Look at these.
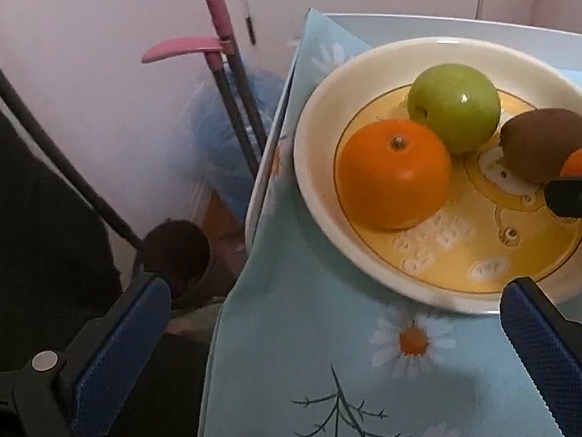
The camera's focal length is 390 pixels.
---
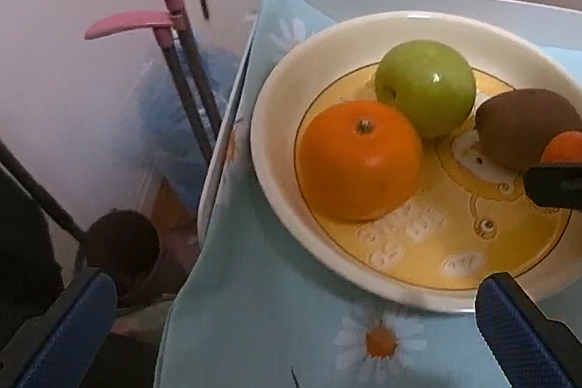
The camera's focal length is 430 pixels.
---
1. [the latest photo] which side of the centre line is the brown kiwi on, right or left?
Right
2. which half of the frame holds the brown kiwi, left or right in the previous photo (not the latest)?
Right
